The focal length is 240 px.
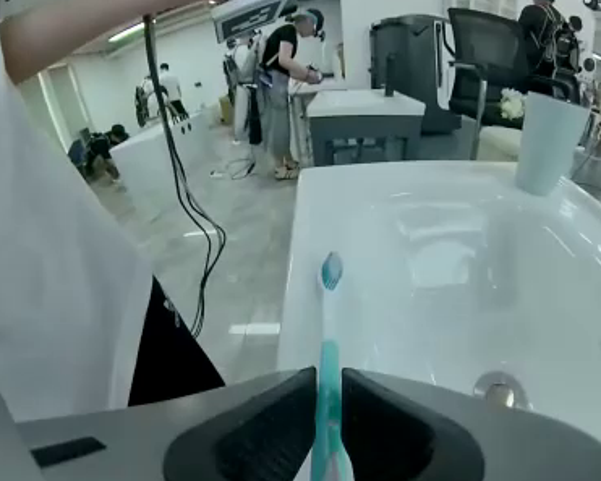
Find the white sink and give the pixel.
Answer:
[496,279]

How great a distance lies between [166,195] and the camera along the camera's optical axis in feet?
7.380

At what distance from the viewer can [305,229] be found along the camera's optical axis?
0.242 m

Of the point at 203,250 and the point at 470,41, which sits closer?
the point at 470,41

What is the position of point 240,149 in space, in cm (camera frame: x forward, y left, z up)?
(304.3, 77.8, 115.6)

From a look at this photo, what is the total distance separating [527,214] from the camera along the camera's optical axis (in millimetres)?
198

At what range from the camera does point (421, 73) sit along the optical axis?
64.05 inches

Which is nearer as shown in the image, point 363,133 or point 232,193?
point 363,133

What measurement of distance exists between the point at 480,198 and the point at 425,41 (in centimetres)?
209.6

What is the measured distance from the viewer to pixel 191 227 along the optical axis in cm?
177.6

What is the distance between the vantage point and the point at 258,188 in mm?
2107

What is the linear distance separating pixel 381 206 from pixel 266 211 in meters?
1.598

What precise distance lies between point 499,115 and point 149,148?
2.637 m

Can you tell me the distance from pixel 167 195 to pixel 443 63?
2700 millimetres

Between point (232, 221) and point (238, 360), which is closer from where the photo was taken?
point (238, 360)

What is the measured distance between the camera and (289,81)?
173.2cm

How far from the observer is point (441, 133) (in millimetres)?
1977

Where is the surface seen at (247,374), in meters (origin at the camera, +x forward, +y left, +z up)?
(0.889, 0.222, -0.527)
